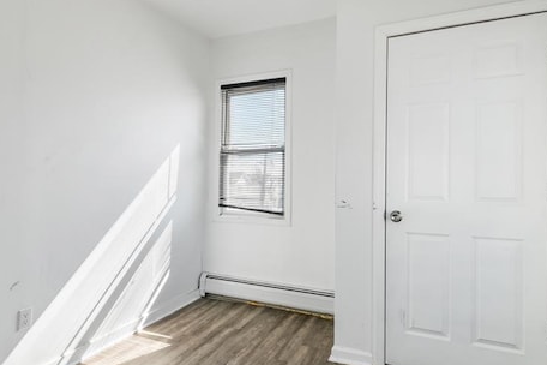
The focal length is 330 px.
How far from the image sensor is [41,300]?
2.06 m

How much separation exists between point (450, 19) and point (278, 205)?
2.05 m

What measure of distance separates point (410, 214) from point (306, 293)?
4.52ft

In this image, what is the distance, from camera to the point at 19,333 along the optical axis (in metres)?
1.96

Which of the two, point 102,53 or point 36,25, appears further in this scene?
point 102,53

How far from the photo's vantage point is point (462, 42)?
1979mm

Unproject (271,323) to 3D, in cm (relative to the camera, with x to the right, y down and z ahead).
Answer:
(-2, 121, 286)

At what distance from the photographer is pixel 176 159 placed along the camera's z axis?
313cm

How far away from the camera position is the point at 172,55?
3005mm

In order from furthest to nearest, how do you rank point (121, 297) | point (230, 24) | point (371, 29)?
1. point (230, 24)
2. point (121, 297)
3. point (371, 29)

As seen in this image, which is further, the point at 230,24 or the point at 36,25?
the point at 230,24

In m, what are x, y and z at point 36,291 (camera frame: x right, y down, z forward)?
(-1.45, 0.66, 2.03)

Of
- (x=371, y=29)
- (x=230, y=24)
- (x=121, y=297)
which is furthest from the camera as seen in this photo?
(x=230, y=24)

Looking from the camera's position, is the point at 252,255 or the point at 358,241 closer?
the point at 358,241

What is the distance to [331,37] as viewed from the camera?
2.95 meters

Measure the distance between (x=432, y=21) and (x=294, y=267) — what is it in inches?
90.1

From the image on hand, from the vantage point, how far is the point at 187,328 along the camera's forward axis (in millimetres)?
2792

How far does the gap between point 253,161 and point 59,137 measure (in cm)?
171

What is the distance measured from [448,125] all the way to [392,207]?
618 millimetres

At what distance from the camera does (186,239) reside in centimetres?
328

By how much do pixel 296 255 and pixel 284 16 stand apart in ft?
7.34

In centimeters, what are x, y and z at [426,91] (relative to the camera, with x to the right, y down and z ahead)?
(98, -59, 207)

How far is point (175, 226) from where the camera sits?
3.12 metres
